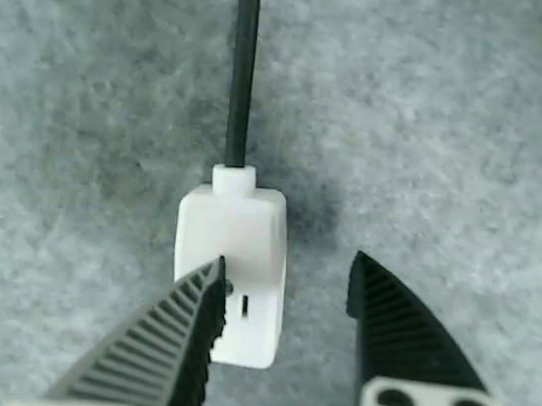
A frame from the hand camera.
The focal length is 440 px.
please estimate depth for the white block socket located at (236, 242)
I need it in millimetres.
Roughly 124 mm from the viewpoint.
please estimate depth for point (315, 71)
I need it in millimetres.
Roughly 119 mm from the viewpoint.
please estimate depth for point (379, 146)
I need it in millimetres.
Roughly 125 mm from the viewpoint.
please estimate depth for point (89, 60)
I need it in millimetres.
Roughly 122 mm from the viewpoint.
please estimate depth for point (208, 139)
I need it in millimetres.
Roughly 127 mm from the viewpoint.
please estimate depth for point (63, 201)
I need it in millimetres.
Roughly 135 mm from the viewpoint.
